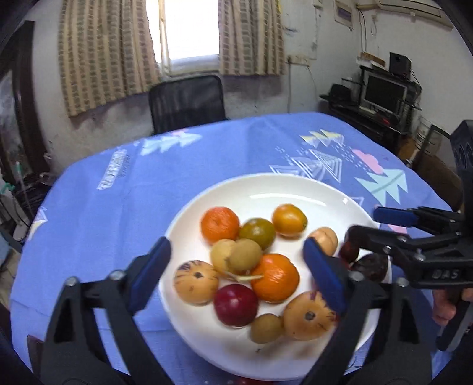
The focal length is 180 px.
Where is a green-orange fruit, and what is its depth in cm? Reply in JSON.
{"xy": [257, 232], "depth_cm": 17.8}
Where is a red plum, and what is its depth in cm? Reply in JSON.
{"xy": [235, 304], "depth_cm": 11.9}
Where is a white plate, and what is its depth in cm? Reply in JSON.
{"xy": [266, 189], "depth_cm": 25.9}
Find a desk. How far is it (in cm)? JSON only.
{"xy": [118, 207], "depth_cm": 26.1}
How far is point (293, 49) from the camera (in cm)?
104.6
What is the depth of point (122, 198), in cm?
27.8
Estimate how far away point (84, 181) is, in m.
0.324
